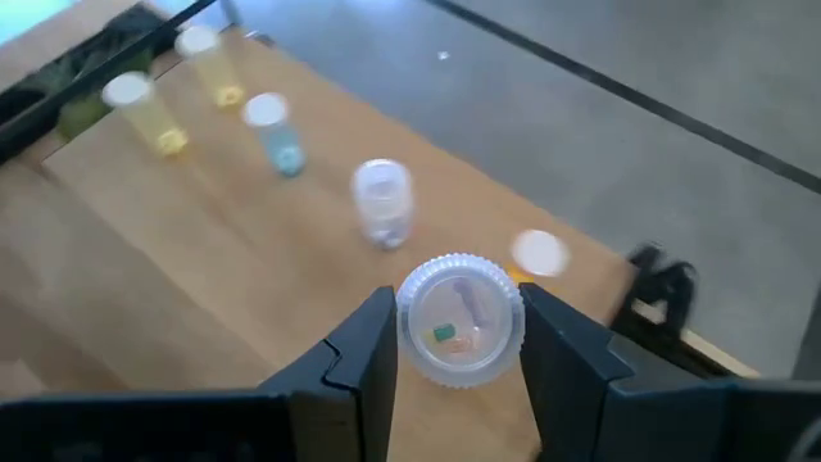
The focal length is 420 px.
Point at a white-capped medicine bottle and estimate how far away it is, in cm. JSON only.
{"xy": [459, 321], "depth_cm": 10.2}
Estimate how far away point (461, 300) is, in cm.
10.2
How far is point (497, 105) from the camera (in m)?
1.585
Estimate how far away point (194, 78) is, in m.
0.353
